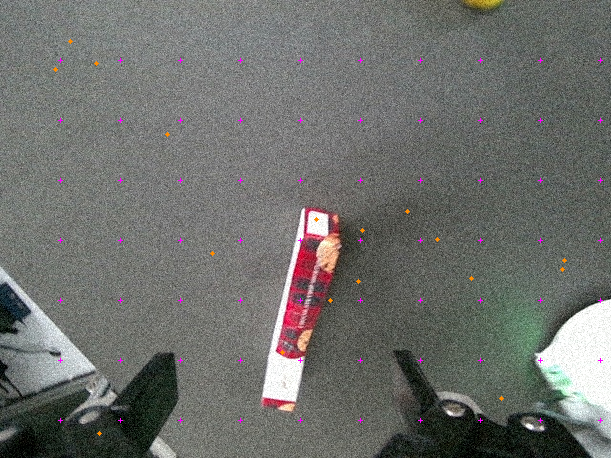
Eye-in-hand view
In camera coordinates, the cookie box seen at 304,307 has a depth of 38.5 centimeters.
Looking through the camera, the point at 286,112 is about 39.3 centimeters away.
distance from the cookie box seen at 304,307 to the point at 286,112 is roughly 20.7 centimeters
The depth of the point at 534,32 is 36.7 centimeters.
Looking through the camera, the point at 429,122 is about 40.2 centimeters away.
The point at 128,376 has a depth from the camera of 54.5 centimeters.
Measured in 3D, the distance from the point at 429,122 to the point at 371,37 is 10.7 centimeters.
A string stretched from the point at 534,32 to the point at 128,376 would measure 66.6 centimeters.
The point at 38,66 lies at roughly 36.7 centimeters from the camera.
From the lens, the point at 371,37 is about 36.4 centimeters away.
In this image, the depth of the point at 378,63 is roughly 37.4 centimeters.
